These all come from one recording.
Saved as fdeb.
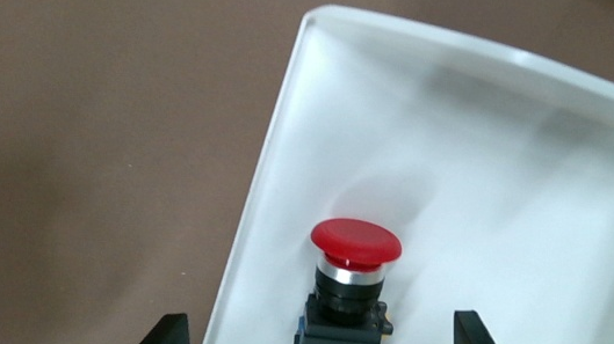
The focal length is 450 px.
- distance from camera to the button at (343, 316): 185 mm.
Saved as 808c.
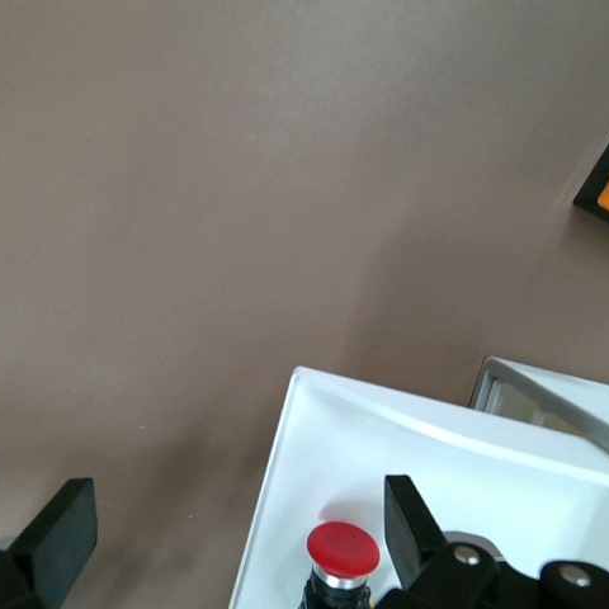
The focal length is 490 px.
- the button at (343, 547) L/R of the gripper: Right.
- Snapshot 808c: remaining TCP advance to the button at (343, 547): 84 mm.
